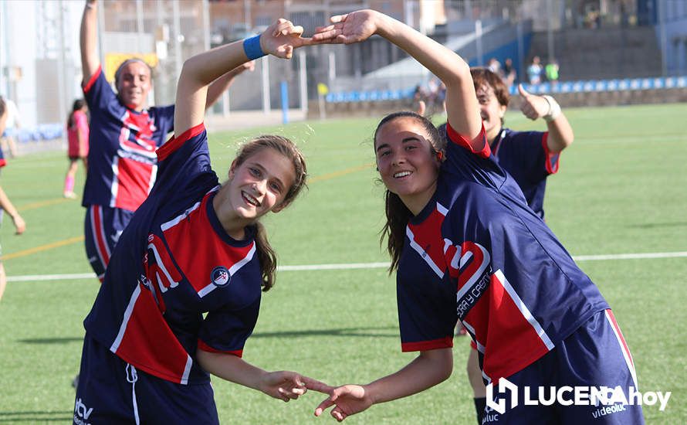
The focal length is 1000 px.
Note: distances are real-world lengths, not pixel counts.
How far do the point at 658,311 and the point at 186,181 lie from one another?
5.10 meters

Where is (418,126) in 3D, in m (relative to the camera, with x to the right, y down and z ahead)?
(0.27, -0.30, 3.54)

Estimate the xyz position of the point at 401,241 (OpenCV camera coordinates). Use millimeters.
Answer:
(214, 108, 3736)

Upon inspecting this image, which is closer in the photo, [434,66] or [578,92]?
[434,66]

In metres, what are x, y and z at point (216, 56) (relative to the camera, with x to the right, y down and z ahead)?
(-0.46, -0.56, 3.62)

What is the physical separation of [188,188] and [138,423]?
2.83 ft

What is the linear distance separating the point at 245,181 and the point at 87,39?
3.19m

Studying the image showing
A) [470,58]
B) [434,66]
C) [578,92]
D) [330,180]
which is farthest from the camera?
[470,58]

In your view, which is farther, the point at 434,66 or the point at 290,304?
the point at 290,304

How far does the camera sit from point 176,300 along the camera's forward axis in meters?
3.53

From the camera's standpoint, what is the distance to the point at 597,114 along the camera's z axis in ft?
126

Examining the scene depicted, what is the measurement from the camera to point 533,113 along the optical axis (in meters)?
4.96

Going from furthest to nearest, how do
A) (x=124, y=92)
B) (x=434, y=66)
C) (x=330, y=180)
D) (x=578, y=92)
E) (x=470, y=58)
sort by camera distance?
(x=470, y=58) > (x=578, y=92) > (x=330, y=180) > (x=124, y=92) > (x=434, y=66)

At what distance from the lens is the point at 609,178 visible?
1738 centimetres

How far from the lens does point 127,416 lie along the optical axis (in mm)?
3557

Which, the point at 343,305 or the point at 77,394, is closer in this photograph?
the point at 77,394

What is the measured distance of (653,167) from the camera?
18.5m

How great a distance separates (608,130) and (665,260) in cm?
2010

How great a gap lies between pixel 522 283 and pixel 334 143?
86.7ft

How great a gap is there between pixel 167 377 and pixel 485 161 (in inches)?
53.4

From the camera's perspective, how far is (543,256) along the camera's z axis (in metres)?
3.25

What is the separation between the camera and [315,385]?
133 inches

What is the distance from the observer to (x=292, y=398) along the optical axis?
3.45 metres
